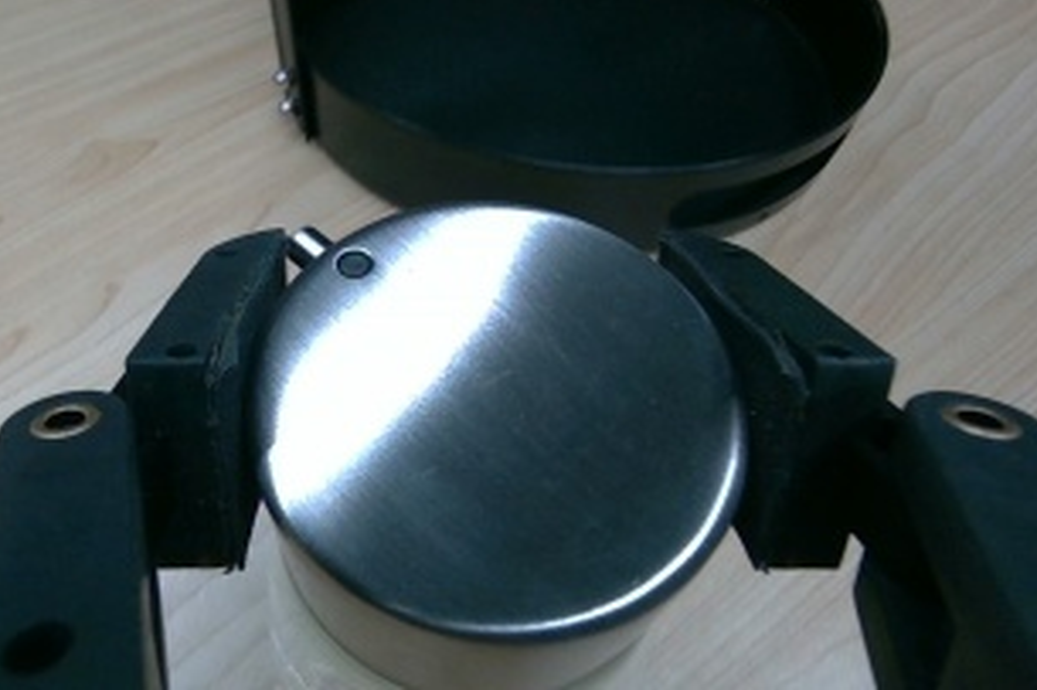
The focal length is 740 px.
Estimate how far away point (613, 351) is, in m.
0.08
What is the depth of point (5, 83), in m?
0.33
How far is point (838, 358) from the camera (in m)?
0.07
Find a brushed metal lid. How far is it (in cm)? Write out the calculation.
Position in the image: (498, 412)
Endpoints: (260, 424), (739, 424)
Span in the image = 739 - 260 = 479 px
Actual span ≈ 5.0 cm
Distance from the camera = focal length · actual span / span in the image = 740 · 5.0 / 479 = 7.7 cm
